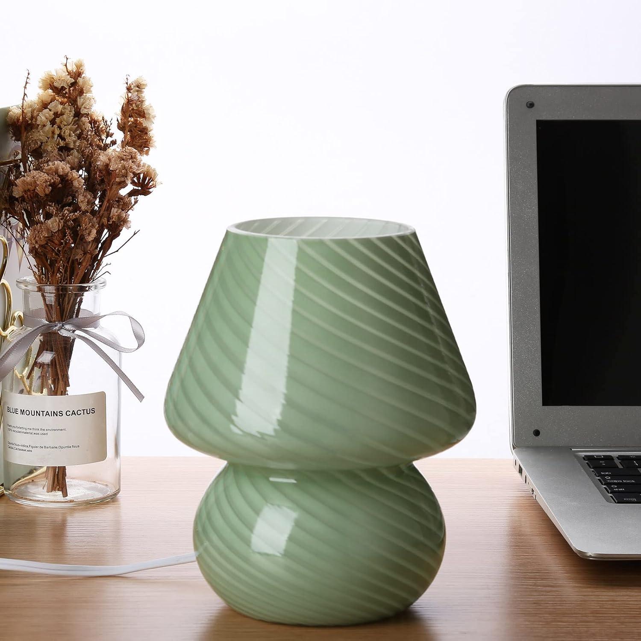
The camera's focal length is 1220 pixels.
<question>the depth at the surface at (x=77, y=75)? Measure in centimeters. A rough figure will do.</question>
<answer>75 centimeters</answer>
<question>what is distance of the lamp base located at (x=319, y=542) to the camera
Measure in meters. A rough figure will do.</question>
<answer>0.56 meters</answer>
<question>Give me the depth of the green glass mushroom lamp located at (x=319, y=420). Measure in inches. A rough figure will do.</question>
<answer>21 inches</answer>
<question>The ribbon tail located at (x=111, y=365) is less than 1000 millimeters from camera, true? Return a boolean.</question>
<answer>true</answer>
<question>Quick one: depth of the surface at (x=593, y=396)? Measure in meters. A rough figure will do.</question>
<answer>0.80 meters</answer>
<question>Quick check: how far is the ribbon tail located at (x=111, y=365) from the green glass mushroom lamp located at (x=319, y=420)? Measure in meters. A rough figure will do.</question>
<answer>0.25 meters</answer>
